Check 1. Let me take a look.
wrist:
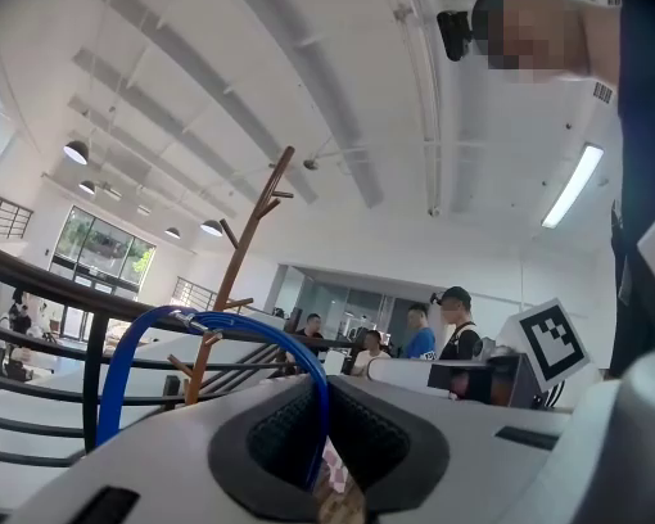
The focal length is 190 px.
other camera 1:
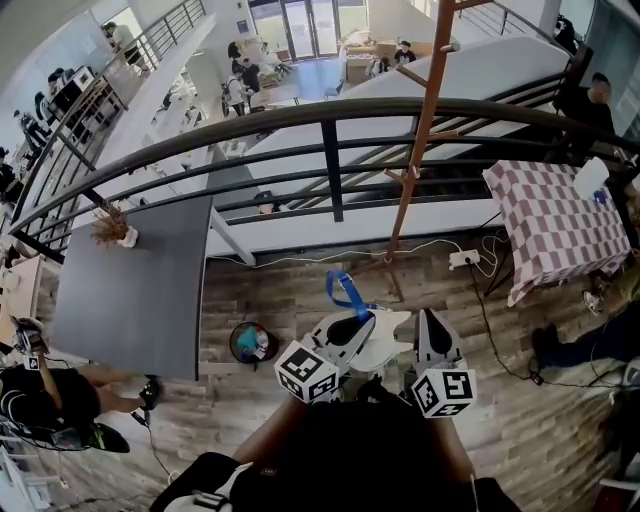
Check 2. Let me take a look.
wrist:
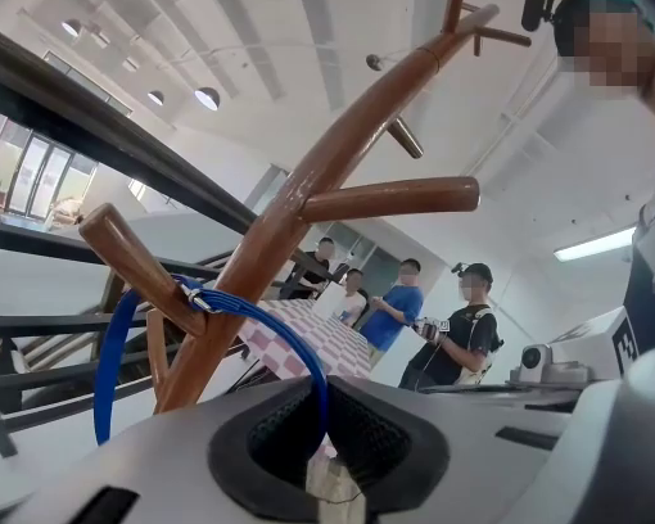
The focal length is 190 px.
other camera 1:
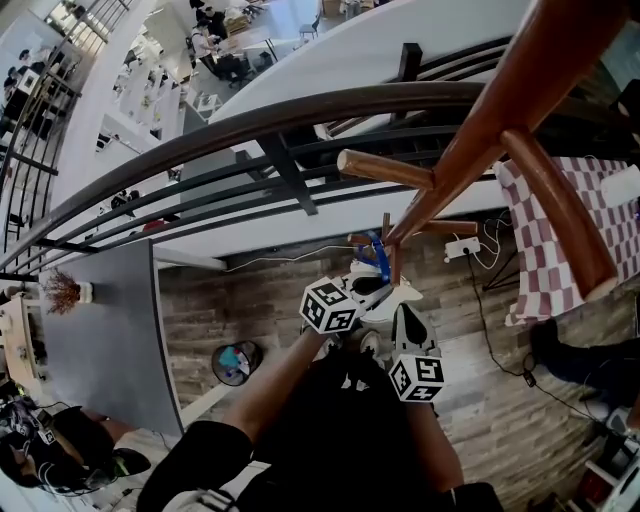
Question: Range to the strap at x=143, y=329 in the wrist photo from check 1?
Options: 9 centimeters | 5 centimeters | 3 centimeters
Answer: 9 centimeters

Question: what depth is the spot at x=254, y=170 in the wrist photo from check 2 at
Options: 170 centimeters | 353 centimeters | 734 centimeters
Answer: 353 centimeters

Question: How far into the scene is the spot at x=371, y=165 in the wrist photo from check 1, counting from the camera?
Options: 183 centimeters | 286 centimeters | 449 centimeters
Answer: 286 centimeters

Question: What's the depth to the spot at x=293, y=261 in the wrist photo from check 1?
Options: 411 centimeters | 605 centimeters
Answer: 411 centimeters

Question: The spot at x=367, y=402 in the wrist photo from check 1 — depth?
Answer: 7 centimeters

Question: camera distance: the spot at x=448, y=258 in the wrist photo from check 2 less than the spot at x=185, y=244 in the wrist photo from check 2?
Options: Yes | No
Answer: No

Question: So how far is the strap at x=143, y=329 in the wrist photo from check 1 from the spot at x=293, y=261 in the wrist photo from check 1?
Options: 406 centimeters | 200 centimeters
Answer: 406 centimeters

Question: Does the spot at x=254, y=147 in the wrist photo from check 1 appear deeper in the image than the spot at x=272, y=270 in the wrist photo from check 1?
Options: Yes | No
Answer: No

